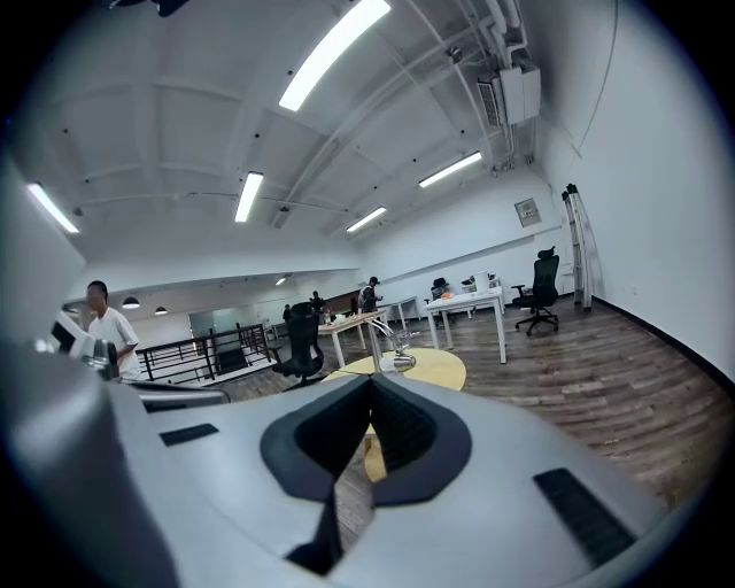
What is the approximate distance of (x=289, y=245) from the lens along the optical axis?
14.580 feet

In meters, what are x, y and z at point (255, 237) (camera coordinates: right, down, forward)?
(-2.826, -1.294, 3.774)

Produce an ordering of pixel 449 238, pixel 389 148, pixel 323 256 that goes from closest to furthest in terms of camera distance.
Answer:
pixel 389 148, pixel 449 238, pixel 323 256

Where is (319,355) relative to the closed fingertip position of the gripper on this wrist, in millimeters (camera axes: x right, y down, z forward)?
(-605, 771, 1924)

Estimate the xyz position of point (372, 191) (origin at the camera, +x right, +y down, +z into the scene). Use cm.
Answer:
(8.3, -233.9, 382.0)

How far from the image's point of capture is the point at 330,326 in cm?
233.7

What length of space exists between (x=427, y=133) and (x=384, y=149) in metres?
0.826

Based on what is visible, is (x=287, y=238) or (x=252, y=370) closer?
(x=252, y=370)

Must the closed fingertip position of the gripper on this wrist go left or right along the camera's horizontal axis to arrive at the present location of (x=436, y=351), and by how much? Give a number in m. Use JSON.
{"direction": "right", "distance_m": 0.321}

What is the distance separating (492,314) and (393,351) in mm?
3522

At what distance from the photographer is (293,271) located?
173.32 inches

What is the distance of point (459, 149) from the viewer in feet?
8.666

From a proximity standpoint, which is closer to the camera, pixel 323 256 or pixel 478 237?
pixel 478 237

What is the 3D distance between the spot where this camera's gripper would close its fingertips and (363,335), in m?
4.821

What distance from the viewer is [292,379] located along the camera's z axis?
2.562 m

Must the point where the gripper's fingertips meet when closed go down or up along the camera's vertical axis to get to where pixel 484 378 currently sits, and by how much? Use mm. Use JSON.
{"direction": "down", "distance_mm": 832}

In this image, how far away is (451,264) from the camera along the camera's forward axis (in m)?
4.225

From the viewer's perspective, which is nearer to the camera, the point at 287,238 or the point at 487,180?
the point at 487,180

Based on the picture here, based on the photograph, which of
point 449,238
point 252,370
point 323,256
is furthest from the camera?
point 323,256

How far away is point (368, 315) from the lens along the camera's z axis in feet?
9.679

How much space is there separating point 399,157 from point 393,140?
1.482 feet

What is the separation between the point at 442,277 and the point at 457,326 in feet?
5.243

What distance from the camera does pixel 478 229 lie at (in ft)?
11.970

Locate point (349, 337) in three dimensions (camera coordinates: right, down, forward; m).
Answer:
(-0.587, 1.446, 5.098)

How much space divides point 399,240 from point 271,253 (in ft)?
11.912

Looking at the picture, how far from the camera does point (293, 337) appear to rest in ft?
5.863

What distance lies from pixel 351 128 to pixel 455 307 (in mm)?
2976
